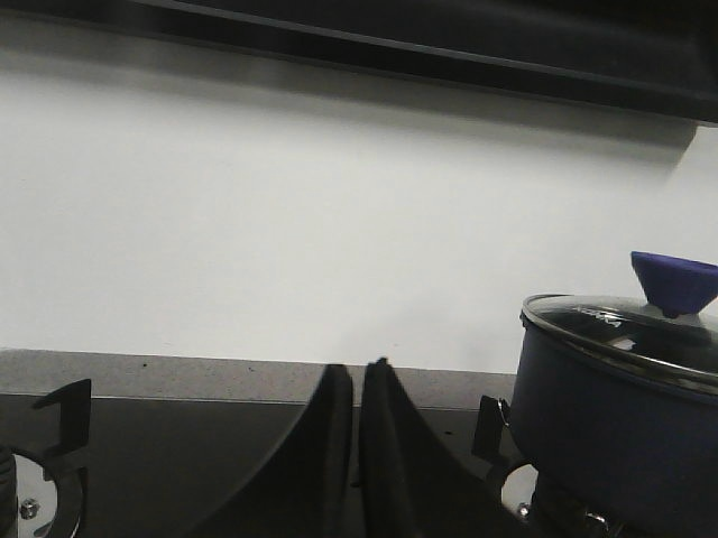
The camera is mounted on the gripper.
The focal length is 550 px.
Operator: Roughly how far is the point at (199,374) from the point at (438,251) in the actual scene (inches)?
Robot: 10.6
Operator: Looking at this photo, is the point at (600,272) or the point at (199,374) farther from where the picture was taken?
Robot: point at (600,272)
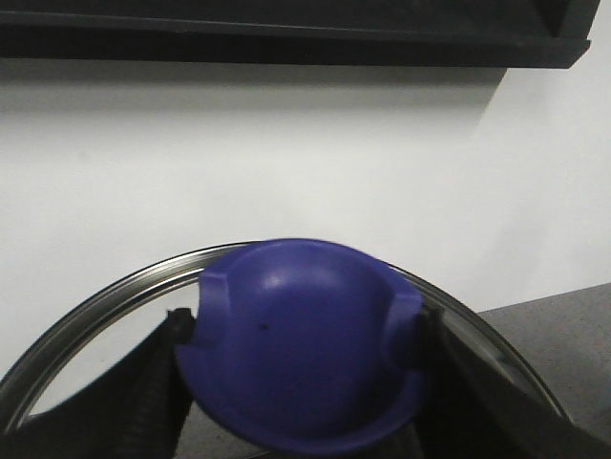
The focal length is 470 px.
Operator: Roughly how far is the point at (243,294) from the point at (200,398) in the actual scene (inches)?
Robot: 1.2
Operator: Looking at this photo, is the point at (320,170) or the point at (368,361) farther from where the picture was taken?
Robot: point at (320,170)
